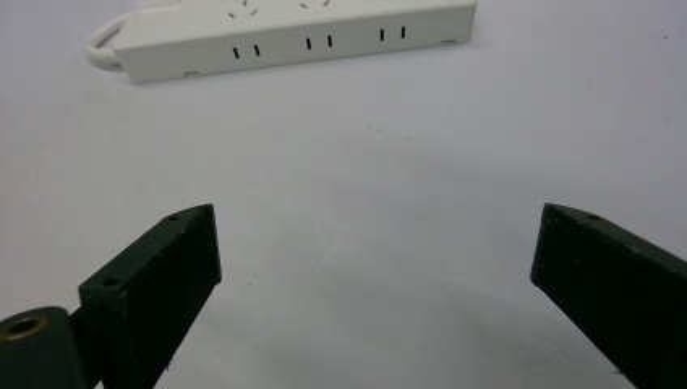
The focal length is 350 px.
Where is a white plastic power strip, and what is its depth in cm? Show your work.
Pixel: (185, 38)
Opposite edges: (114, 41), (467, 41)
Size in pixels = 467 - 114 = 353 px
True size: about 21.1 cm
Depth = focal length * true size / size in pixels = 350 * 21.1 / 353 = 20.9 cm
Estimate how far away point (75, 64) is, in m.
0.24
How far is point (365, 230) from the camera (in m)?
0.14
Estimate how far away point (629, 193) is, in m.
0.14
